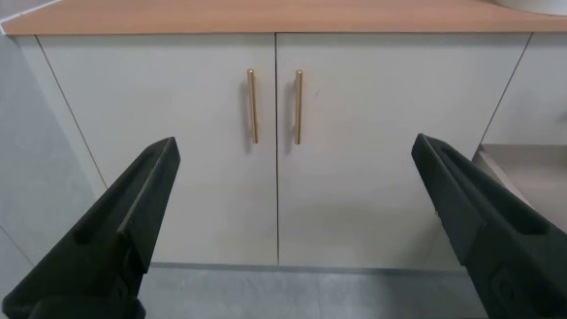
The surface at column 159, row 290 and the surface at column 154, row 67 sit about 69.4 cm from each other.
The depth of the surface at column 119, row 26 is 44.8 cm.
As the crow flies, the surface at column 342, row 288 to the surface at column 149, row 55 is 78.3 cm.
